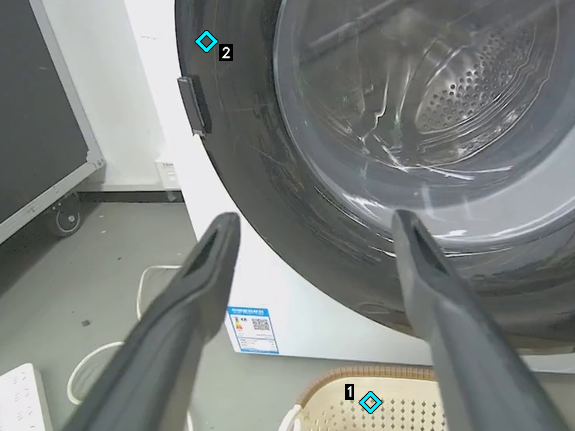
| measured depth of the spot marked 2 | 36.4 centimetres. |
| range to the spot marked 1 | 47.7 centimetres. |
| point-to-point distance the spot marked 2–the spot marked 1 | 45.6 centimetres. |
